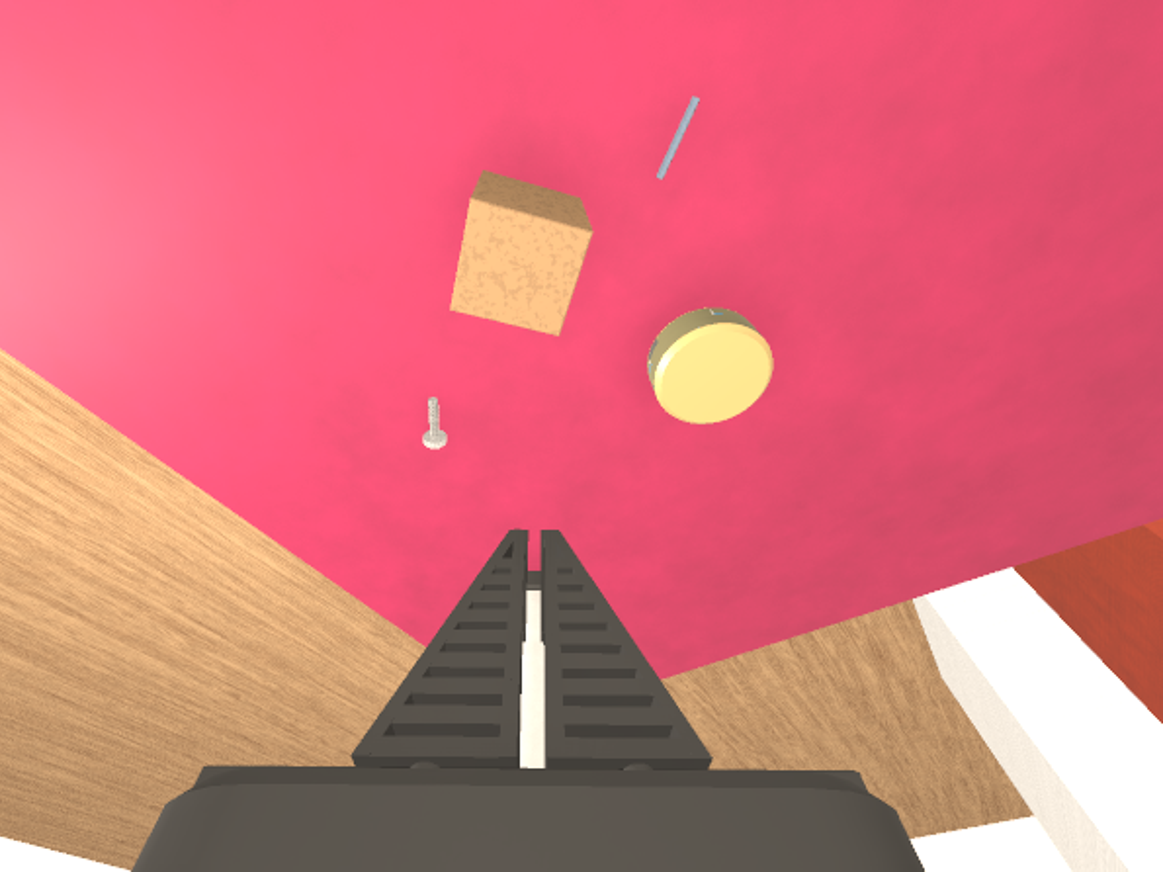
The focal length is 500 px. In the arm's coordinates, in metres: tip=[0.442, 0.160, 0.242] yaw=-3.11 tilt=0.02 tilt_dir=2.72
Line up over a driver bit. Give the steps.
Driver bit: pixel (679, 137)
Going straight down, the gripper lands at: (532, 312)
Gap right in the image: about 0.089 m
Gap up in the image: about 0.080 m
Image right, in the arm's axes = (cos(yaw), sin(yaw)) = (cos(-3.11), sin(-3.11)) = (-1.000, -0.032)
Image up, in the arm's axes = (-sin(yaw), cos(yaw)) = (0.032, -1.000)
Move = gap right * image right + gap up * image up = 0.089 * (-1.000, -0.032) + 0.080 * (0.032, -1.000) = (-0.086, -0.083) m
Target = tip + move = (0.442, 0.160) + (-0.086, -0.083) = (0.356, 0.077) m
Distance to move = sqrt((-0.086)^2 + (-0.083)^2) = 0.120 m
Already lined up (within 0.02 m)? 0.120 >= 0.02, so no
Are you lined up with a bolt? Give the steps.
Bolt: pixel (434, 431)
Going straight down, the gripper lands at: (532, 312)
Gap right in the image: about -0.079 m
Gap up in the image: about -0.135 m
Image right, in the arm's axes = (cos(yaw), sin(yaw)) = (cos(-3.11), sin(-3.11)) = (-1.000, -0.032)
Image up, in the arm's axes = (-sin(yaw), cos(yaw)) = (0.032, -1.000)
Move = gap right * image right + gap up * image up = -0.079 * (-1.000, -0.032) + (-0.135) * (0.032, -1.000) = (0.075, 0.138) m
Target = tip + move = (0.442, 0.160) + (0.075, 0.138) = (0.517, 0.298) m
Distance to move = sqrt(0.075^2 + 0.138^2) = 0.157 m
Lined up (within 0.02 m)? 0.157 >= 0.02, so no
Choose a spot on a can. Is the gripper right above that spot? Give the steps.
Can: pixel (708, 366)
Going straight down, the gripper lands at: (532, 312)
Gap right in the image: about 0.125 m
Gap up in the image: about -0.060 m
Image right, in the arm's axes = (cos(yaw), sin(yaw)) = (cos(-3.11), sin(-3.11)) = (-1.000, -0.032)
Image up, in the arm's axes = (-sin(yaw), cos(yaw)) = (0.032, -1.000)
Move = gap right * image right + gap up * image up = 0.125 * (-1.000, -0.032) + (-0.060) * (0.032, -1.000) = (-0.127, 0.056) m
Target = tip + move = (0.442, 0.160) + (-0.127, 0.056) = (0.315, 0.216) m
Distance to move = sqrt((-0.127)^2 + 0.056^2) = 0.139 m
Lined up (within 0.02 m)? 0.139 >= 0.02, so no
